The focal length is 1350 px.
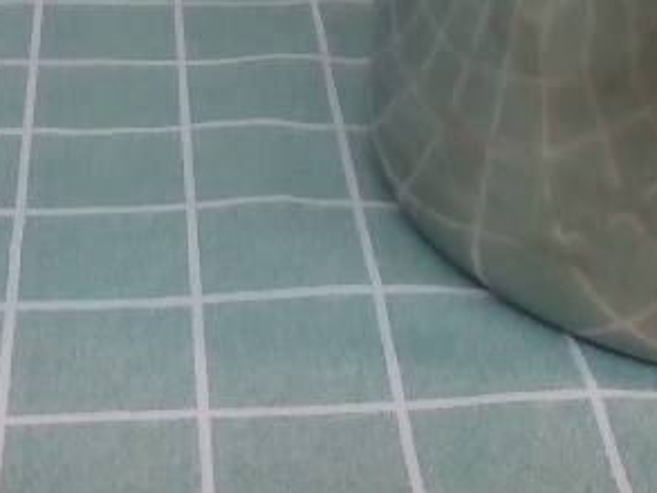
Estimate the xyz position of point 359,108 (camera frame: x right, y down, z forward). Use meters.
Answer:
(0.010, -0.046, 0.452)

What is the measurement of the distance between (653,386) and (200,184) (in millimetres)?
148

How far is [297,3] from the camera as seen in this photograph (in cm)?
50.6

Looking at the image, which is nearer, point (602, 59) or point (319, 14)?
point (602, 59)

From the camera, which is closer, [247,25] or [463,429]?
[463,429]

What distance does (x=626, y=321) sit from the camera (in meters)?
0.350

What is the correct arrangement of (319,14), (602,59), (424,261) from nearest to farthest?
(602,59)
(424,261)
(319,14)

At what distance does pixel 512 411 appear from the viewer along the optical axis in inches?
13.60

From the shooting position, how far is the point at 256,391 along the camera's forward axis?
0.346 metres

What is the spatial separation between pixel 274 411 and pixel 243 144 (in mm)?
119

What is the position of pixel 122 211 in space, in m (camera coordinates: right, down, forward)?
(-0.061, -0.010, 0.402)

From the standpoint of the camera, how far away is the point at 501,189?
351 millimetres

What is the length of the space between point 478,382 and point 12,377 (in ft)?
0.395

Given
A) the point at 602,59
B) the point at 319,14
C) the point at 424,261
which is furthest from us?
the point at 319,14

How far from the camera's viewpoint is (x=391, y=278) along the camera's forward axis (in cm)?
38.3

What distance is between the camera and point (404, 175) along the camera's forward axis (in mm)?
388

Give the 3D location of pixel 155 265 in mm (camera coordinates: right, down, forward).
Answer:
(-49, 5, 383)

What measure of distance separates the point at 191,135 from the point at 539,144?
5.57 inches

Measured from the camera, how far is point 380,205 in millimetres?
410

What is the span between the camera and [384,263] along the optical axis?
389mm

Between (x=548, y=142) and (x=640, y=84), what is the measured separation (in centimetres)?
3.4

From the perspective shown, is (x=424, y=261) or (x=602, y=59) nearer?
(x=602, y=59)

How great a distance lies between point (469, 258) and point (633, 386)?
0.184 feet
